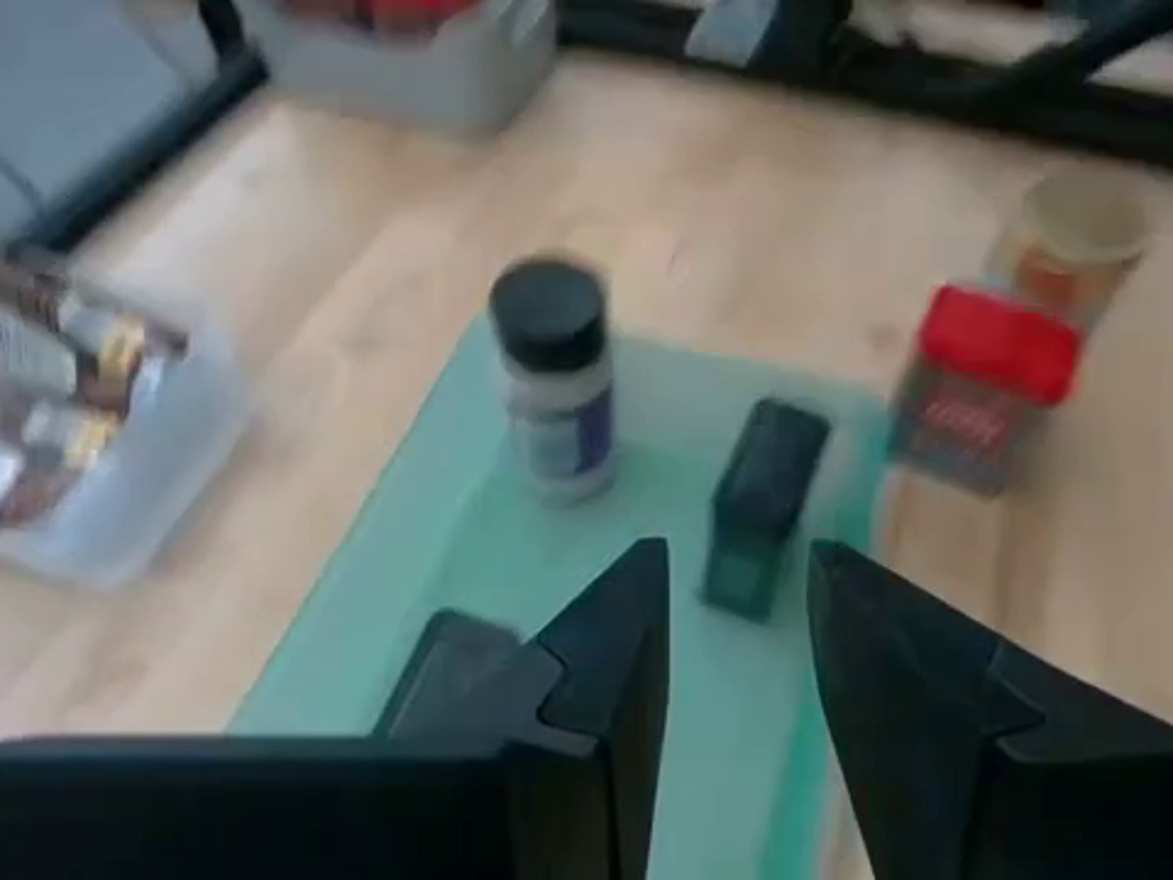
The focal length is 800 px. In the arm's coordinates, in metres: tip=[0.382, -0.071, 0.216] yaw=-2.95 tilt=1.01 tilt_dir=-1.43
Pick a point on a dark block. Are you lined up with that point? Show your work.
Dark block: at (763, 499)
Going straight down, the gripper lands at: (646, 875)
Offset right in the image ≈ 0.036 m
Offset up in the image ≈ 0.106 m
Image right, in the arm's axes = (cos(yaw), sin(yaw)) = (cos(-2.95), sin(-2.95)) = (-0.982, -0.190)
Image up, in the arm's axes = (-sin(yaw), cos(yaw)) = (0.190, -0.982)
Move = offset right × image right + offset up × image up = 0.036 × (-0.982, -0.190) + 0.106 × (0.190, -0.982) = (-0.015, -0.111) m
Goal = tip + move = (0.382, -0.071) + (-0.015, -0.111) = (0.367, -0.182) m
Distance to move = √((-0.015)² + (-0.111)²) = 0.112 m
Lined up (within 0.02 m)? 0.112 ≥ 0.02, so no
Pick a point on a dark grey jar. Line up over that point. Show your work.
Dark grey jar: at (551, 367)
Going straight down, the gripper lands at: (646, 875)
Offset right in the image ≈ -0.043 m
Offset up in the image ≈ 0.153 m
Image right, in the arm's axes = (cos(yaw), sin(yaw)) = (cos(-2.95), sin(-2.95)) = (-0.982, -0.190)
Image up, in the arm's axes = (-sin(yaw), cos(yaw)) = (0.190, -0.982)
Move = offset right × image right + offset up × image up = -0.043 × (-0.982, -0.190) + 0.153 × (0.190, -0.982) = (0.071, -0.142) m
Goal = tip + move = (0.382, -0.071) + (0.071, -0.142) = (0.453, -0.213) m
Distance to move = √(0.071² + (-0.142)²) = 0.159 m
Lined up to begin with (within 0.02 m)? 0.159 ≥ 0.02, so no
